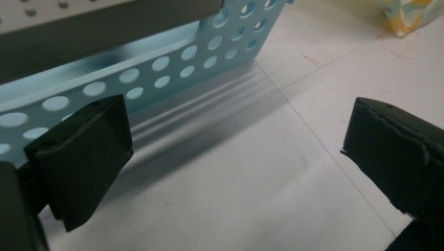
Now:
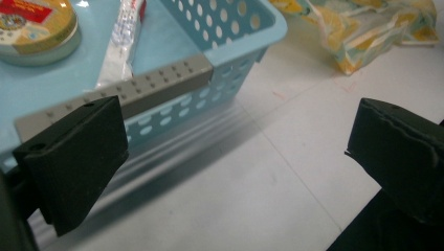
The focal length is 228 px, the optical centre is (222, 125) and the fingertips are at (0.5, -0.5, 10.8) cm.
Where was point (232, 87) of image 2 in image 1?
[253, 42]
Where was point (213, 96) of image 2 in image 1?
[226, 52]
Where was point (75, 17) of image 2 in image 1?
out of view
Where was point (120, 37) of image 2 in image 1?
out of view
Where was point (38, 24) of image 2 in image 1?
out of view
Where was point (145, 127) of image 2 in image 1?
[132, 87]
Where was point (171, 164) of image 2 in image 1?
[171, 140]
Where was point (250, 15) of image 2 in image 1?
out of view
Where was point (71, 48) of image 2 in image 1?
out of view
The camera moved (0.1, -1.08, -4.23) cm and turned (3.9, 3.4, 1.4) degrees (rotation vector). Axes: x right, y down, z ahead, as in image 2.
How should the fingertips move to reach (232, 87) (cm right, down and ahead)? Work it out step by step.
Same point in image 1: (253, 42)
Lens distortion: small
Without the rotation = (253, 42) rotated by (-3.9, -3.4, -1.4) degrees = (237, 59)
Shift in y = 59 - 87 = -28 px
Pixels from centre = 59 - 125 = -66 px
Depth = (focal length * move down - pixels from centre * move ahead) / shift = (228 * (-1.08) - (-66) * (-4.23)) / (-28) = (-246.24 - 279.18) / (-28) = -525.42 / (-28) = 18.8 cm
Right of the camera = (x - centre x) * depth / focal length = (232 - 222) * 18.8 / 228 = 0.8 cm
Down from the camera = (y - centre y) * depth / focal length = (87 - 125) * 18.8 / 228 = -3.1 cm
From the fingertips = (right, down, depth) - fingertips = (0.8, -3.1, 18.8) - (0.5, -0.5, 10.8) = (0.3, -2.6, 8.0) cm
Would closing now pinch that exact spot? no
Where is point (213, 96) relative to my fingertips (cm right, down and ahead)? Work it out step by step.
Same point in image 1: (226, 52)
Lens distortion: small
Without the rotation = (226, 52) rotated by (-3.9, -3.4, -1.4) degrees = (211, 69)
Shift in y = 69 - 96 = -27 px
Pixels from centre = 69 - 125 = -56 px
Depth = (focal length * move down - pixels from centre * move ahead) / shift = (228 * (-1.08) - (-56) * (-4.23)) / (-27) = (-246.24 - 236.88) / (-27) = -483.12 / (-27) = 17.9 cm
Right of the camera = (x - centre x) * depth / focal length = (213 - 222) * 17.9 / 228 = -0.7 cm
Down from the camera = (y - centre y) * depth / focal length = (96 - 125) * 17.9 / 228 = -2.3 cm
From the fingertips = (right, down, depth) - fingertips = (-0.7, -2.3, 17.9) - (0.5, -0.5, 10.8) = (-1.2, -1.8, 7.1) cm
Would closing now pinch that exact spot? no
